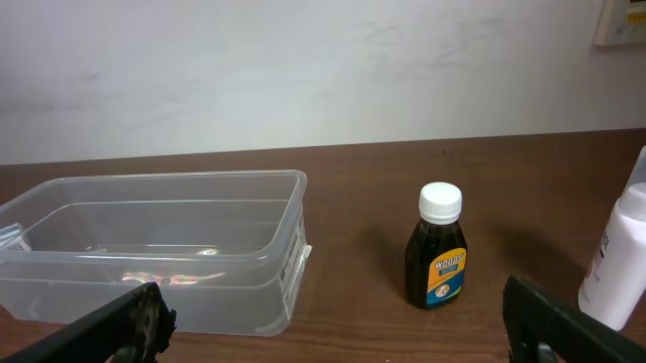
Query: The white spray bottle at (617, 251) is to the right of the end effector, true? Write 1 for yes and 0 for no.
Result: 1
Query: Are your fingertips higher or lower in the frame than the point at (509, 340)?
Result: higher
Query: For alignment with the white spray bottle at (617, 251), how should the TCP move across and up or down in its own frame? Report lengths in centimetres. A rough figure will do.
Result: right by 20, down by 7
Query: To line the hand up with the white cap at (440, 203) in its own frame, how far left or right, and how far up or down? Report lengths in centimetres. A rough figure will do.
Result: right by 9, down by 4
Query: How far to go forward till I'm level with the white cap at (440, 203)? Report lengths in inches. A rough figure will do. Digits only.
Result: 5
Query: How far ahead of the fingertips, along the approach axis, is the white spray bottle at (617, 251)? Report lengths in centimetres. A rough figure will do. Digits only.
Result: 11
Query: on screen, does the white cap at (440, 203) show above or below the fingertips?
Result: above
